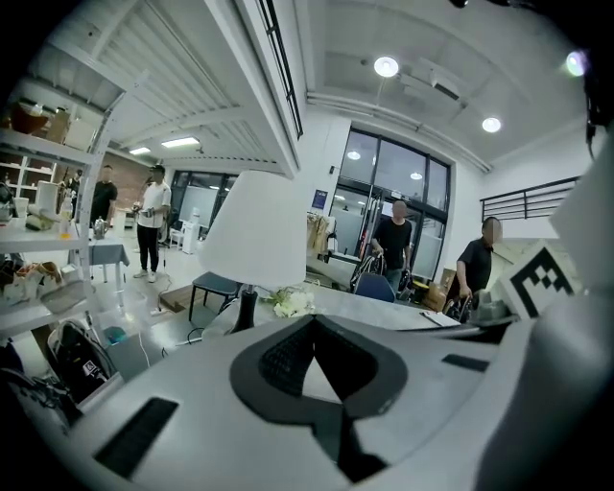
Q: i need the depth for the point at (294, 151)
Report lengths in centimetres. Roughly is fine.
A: 269 cm
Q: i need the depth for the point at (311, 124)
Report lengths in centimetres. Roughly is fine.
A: 333 cm
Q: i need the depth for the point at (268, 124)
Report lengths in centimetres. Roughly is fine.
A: 160 cm
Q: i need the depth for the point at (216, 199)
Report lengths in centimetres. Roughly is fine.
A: 394 cm
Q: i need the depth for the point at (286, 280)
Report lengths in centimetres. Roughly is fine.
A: 22 cm
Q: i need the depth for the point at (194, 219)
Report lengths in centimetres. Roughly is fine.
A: 350 cm
